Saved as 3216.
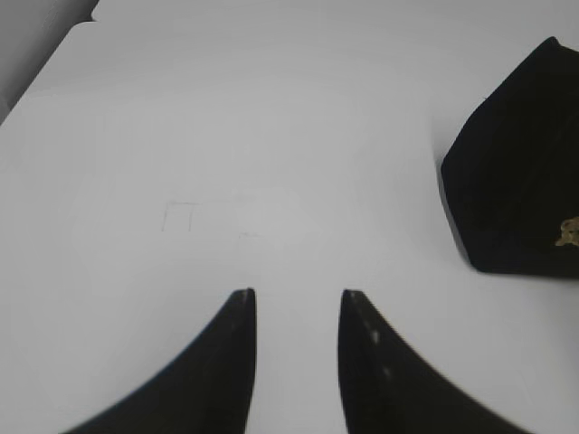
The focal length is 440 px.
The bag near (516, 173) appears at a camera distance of 38 centimetres.
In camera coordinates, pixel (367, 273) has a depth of 43 centimetres.
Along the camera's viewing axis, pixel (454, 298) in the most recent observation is 42 centimetres out.
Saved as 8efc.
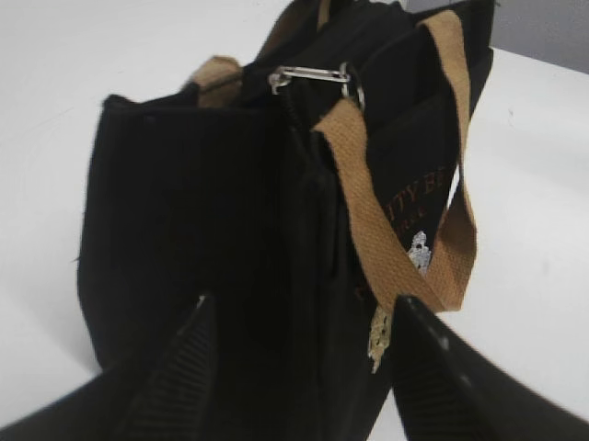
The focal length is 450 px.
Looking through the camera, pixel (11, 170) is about 37 centimetres away.
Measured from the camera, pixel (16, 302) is 29 centimetres away.
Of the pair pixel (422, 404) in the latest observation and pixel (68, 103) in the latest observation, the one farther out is pixel (68, 103) in the latest observation.
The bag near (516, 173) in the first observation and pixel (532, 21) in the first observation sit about 62 centimetres from each other.
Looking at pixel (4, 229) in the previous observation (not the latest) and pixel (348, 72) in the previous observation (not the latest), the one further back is pixel (348, 72) in the previous observation (not the latest).
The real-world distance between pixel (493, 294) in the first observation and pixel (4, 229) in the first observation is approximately 48 centimetres.
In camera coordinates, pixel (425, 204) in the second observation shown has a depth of 27 centimetres.
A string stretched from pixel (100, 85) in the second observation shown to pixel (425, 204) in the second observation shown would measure 36 centimetres.
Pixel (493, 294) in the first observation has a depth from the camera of 43 centimetres.
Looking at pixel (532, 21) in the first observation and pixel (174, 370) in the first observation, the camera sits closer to pixel (174, 370) in the first observation.
